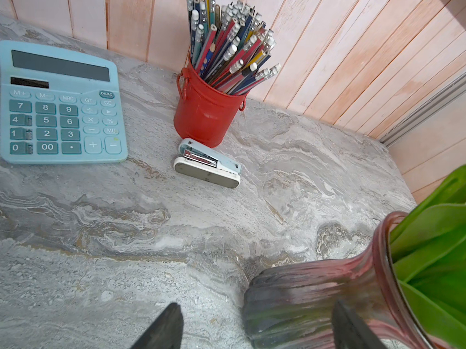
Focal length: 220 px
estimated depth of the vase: 8.5 inches
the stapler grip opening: 1.9 inches
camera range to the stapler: 12.8 inches
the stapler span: 3.6 inches
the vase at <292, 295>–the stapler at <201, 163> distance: 8.2 inches
